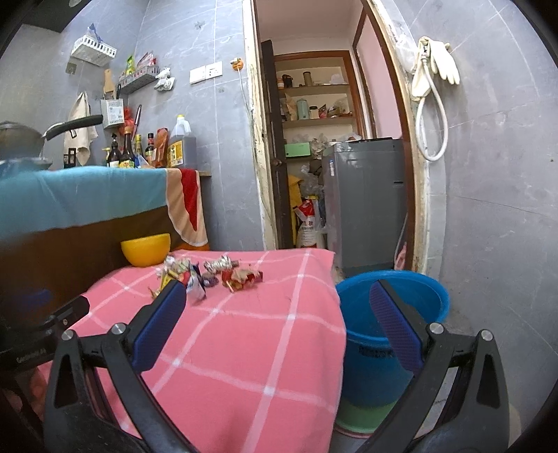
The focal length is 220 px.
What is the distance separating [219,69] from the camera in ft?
2.598

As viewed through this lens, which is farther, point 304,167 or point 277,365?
point 304,167

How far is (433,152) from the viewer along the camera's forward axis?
72.0 cm

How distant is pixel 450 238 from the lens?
2.362 feet

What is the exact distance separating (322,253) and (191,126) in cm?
81.3

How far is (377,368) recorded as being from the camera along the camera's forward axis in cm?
28.9

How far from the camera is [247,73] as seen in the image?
2.589 feet

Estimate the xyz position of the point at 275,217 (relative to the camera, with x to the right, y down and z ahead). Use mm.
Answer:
(2, -19, 956)

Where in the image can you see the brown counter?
[87,240]

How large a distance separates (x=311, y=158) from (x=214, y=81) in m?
1.251

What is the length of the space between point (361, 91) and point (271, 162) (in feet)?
5.086

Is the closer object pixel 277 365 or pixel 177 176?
pixel 277 365

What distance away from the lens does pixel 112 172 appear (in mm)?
368

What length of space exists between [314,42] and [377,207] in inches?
77.24

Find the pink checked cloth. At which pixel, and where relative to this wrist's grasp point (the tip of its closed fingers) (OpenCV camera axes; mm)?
(227, 348), offset (-52, 99, 66)

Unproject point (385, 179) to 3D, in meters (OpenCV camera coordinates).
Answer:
(0.661, -0.251, 1.143)

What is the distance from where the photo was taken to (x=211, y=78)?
2.655 feet

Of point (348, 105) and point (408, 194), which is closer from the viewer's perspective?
point (408, 194)

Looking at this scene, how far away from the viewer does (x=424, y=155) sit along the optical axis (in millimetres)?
652
